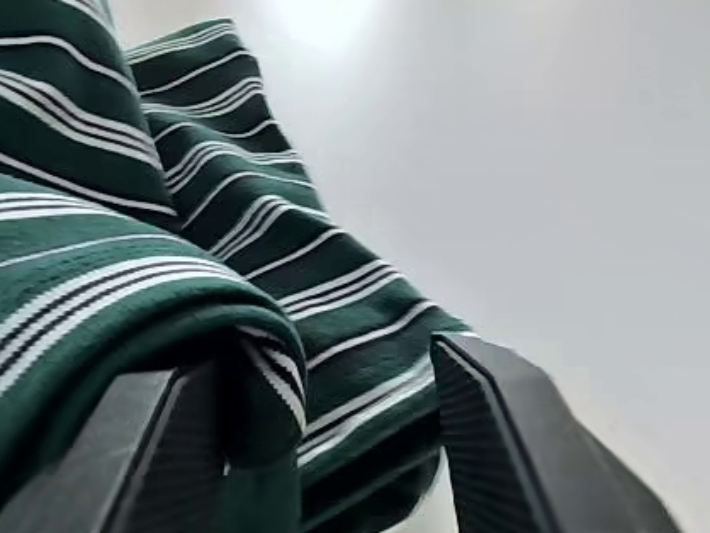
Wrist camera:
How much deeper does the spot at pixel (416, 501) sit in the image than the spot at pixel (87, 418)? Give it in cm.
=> 4.0 centimeters
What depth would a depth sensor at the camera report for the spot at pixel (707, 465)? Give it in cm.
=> 12.3 centimeters
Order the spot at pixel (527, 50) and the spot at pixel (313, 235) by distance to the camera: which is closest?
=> the spot at pixel (313, 235)
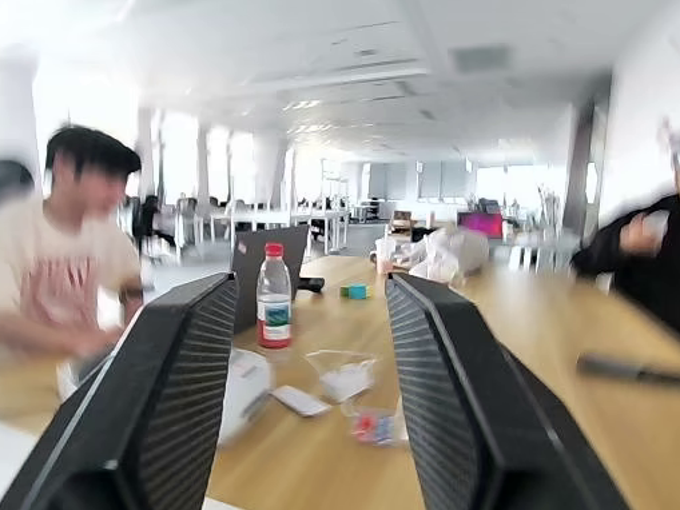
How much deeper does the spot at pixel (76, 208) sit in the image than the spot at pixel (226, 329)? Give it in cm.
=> 88.4 centimeters
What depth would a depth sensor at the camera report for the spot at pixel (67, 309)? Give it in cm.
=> 94.1 centimeters
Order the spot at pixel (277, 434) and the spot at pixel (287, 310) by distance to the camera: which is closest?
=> the spot at pixel (277, 434)
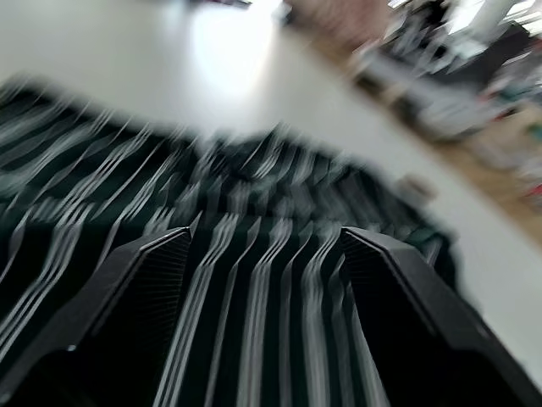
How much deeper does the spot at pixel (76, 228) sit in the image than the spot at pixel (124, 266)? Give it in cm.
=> 8.2 centimeters
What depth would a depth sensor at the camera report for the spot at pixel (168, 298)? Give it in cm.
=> 8.1 centimeters
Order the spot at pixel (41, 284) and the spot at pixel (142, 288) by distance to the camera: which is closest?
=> the spot at pixel (142, 288)
